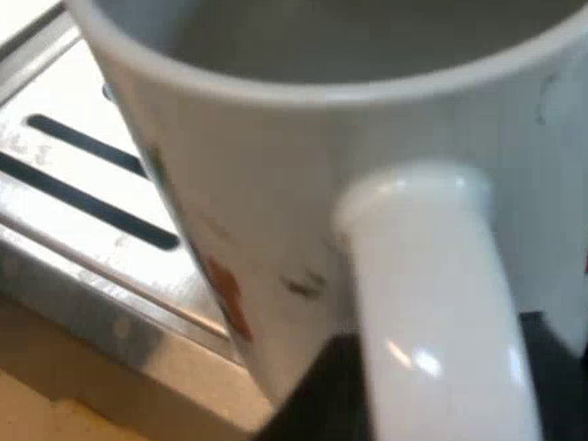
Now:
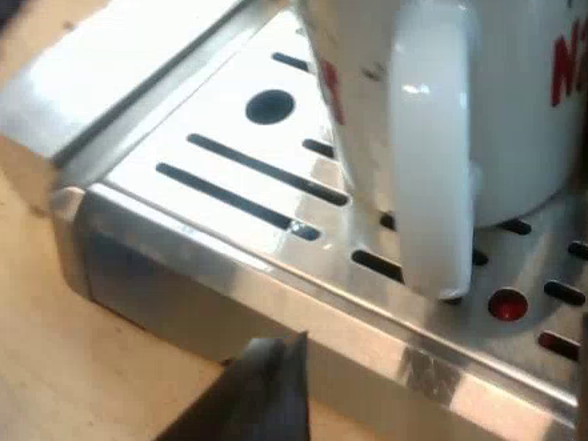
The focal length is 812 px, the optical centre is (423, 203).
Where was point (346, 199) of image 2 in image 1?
hidden
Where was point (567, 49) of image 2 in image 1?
moved
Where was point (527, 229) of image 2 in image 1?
hidden
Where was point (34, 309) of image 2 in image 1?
out of view
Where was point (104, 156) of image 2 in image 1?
out of view
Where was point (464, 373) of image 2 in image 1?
hidden
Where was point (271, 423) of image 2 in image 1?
on the gripper
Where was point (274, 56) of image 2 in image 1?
hidden
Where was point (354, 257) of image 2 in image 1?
hidden
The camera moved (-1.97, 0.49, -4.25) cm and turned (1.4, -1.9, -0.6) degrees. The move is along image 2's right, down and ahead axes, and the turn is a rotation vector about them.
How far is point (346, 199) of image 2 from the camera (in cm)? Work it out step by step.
In image 1: hidden, so can't triangulate
Depth ≈ 24.3 cm
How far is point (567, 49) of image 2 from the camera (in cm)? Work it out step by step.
In image 1: it moved, so can't triangulate
Depth ≈ 19.4 cm
